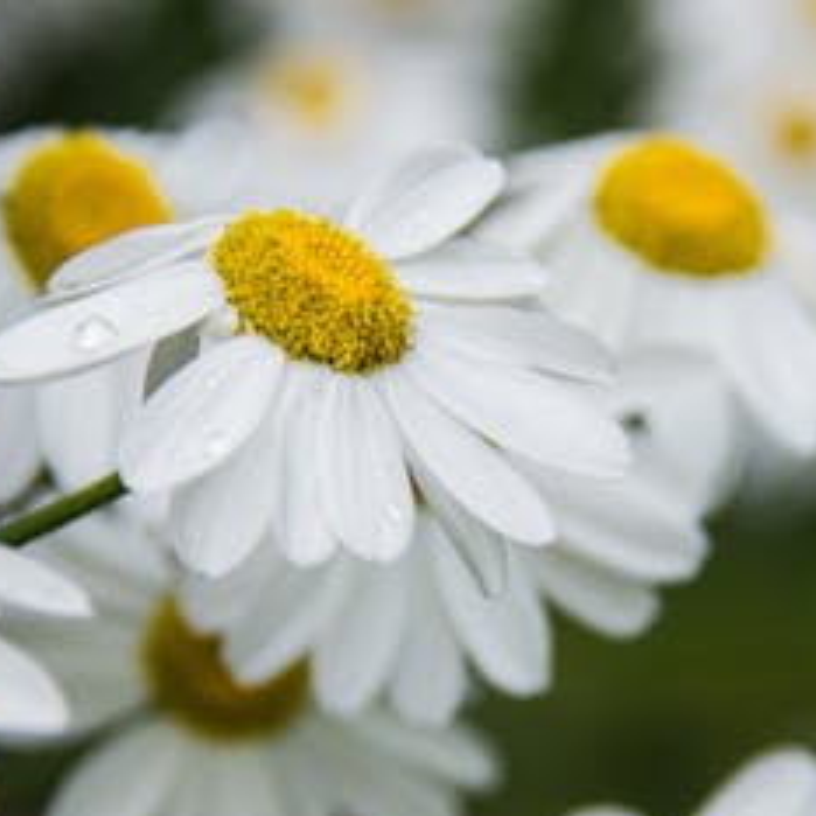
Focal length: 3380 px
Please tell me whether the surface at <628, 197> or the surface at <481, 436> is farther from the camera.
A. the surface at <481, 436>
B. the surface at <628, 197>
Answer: B.
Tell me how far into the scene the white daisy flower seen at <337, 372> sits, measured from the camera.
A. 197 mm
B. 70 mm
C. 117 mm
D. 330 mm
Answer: A.
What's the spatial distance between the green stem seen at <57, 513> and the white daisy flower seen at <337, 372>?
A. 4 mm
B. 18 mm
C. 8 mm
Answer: B.
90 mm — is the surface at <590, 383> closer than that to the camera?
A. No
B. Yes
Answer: A.
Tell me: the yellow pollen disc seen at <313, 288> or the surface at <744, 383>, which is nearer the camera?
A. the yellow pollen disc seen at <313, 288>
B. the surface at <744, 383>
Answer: A.
